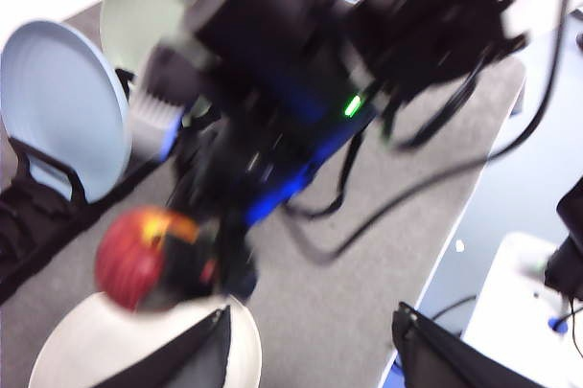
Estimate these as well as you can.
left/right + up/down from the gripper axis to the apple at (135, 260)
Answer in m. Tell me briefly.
Shift 0.095m to the left and 0.025m down.
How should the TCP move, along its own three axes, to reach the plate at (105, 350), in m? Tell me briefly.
Go 0.199m to the left, 0.183m down and 0.238m forward.
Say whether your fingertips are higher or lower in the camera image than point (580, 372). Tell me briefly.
In the camera image, the fingertips appear higher than point (580, 372).
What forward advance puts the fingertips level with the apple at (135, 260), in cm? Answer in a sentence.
The along-axis distance from the fingertips to the apple at (135, 260) works out to 9.8cm.
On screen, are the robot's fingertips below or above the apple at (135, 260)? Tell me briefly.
In the camera image, the robot's fingertips are below the apple at (135, 260).
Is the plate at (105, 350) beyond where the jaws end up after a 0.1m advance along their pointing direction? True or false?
true
